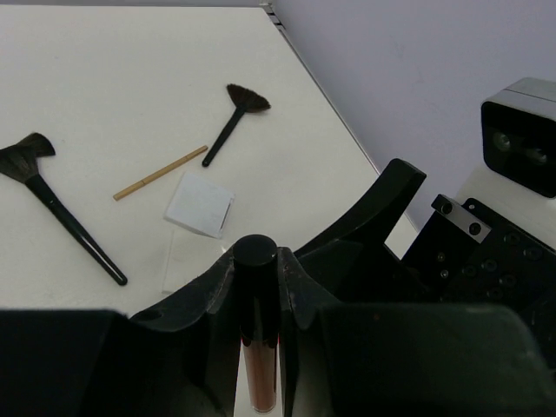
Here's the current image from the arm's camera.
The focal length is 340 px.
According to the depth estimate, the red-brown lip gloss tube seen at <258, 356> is 135 millimeters from the camera.
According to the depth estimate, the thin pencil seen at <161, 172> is 438 millimeters from the camera.
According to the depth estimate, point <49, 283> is 335 millimeters from the camera.
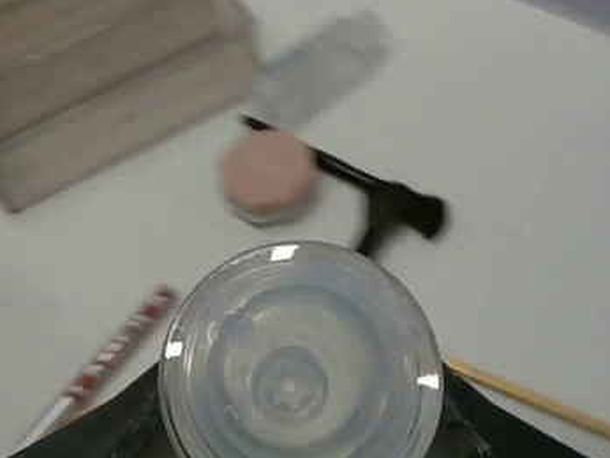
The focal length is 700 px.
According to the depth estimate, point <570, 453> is 86 millimeters from the camera.
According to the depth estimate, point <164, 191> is 514 millimeters from the camera.
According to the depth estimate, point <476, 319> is 427 millimeters from the camera.
